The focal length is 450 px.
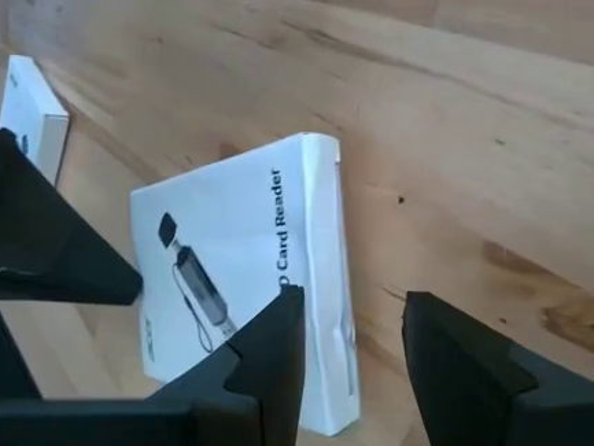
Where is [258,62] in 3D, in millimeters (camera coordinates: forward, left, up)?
(168, 14, 60)

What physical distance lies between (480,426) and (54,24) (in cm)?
35.2

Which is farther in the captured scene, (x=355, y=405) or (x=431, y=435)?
(x=355, y=405)

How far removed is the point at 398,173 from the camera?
0.420 ft

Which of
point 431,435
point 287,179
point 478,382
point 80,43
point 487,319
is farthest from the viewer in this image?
point 80,43

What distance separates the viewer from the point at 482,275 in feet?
0.369

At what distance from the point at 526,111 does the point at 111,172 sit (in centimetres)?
22.0

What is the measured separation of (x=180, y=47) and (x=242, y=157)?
0.285 ft

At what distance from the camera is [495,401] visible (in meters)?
0.060

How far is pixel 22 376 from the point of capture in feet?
1.275

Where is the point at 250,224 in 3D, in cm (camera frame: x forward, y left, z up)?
(14.5, 1.5, 0.0)

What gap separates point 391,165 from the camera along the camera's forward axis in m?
0.129

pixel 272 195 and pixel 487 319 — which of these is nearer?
pixel 487 319

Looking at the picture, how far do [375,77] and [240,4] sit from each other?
0.241ft

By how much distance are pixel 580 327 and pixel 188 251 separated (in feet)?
0.428

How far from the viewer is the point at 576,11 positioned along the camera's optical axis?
9.5 centimetres

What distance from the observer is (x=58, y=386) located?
32.9 centimetres

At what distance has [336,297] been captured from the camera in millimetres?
131

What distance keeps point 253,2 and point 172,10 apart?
0.190 feet

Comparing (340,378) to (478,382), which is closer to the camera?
(478,382)

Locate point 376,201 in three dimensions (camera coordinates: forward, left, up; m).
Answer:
(0.134, -0.024, 0.007)

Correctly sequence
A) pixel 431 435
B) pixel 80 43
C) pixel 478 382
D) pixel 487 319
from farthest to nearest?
1. pixel 80 43
2. pixel 487 319
3. pixel 431 435
4. pixel 478 382

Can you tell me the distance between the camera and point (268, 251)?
0.139 metres
